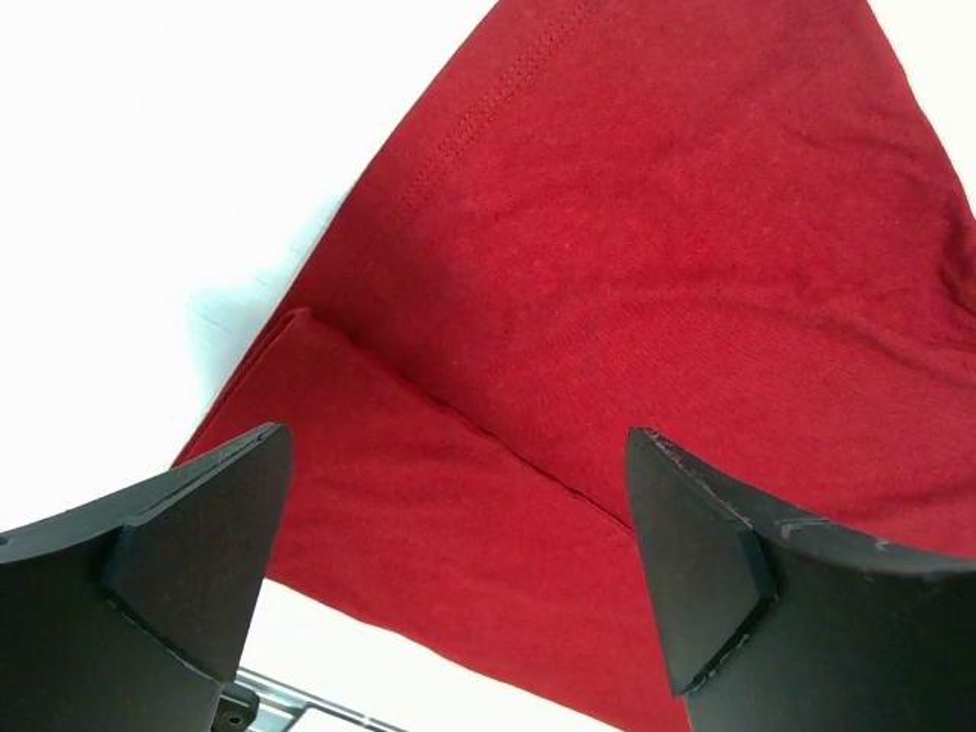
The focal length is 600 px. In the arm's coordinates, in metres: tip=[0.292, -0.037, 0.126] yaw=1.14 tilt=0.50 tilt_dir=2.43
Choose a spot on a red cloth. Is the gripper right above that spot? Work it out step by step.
Red cloth: pixel (676, 217)
Where the gripper would land: (425, 303)
Gap right in the image ≈ 0.106 m
Gap up in the image ≈ 0.035 m
Image right, in the arm's axes = (cos(yaw), sin(yaw)) = (cos(1.14), sin(1.14)) = (0.418, 0.909)
Image up, in the arm's axes = (-sin(yaw), cos(yaw)) = (-0.909, 0.418)
Move = gap right · image right + gap up · image up = 0.106 · (0.418, 0.909) + 0.035 · (-0.909, 0.418) = (0.012, 0.111) m
New position = tip + move = (0.292, -0.037) + (0.012, 0.111) = (0.304, 0.074) m
Distance to move = √(0.012² + 0.111²) = 0.112 m
Lined up (within 0.02 m)? 0.112 ≥ 0.02, so no
